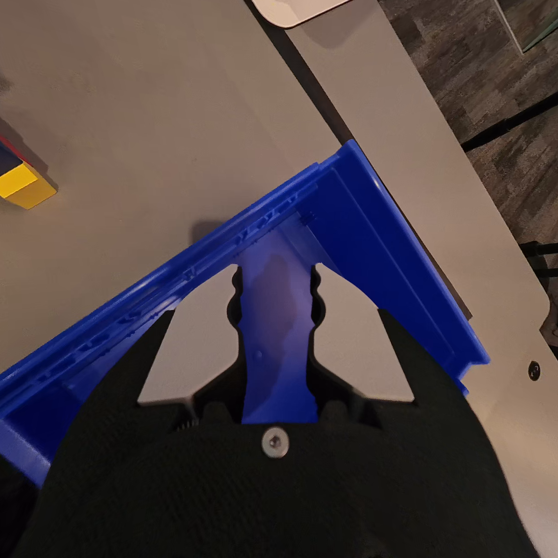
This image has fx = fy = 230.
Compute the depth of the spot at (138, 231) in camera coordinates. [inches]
8.3 in from the camera.
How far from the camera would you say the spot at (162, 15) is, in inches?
It's about 8.9 in away.
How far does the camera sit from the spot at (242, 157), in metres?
Somewhere near 0.244 m.
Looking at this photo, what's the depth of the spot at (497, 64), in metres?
1.559 m, roughly.
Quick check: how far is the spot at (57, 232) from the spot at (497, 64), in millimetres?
Looks like 2546 mm.
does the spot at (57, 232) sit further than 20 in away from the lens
No
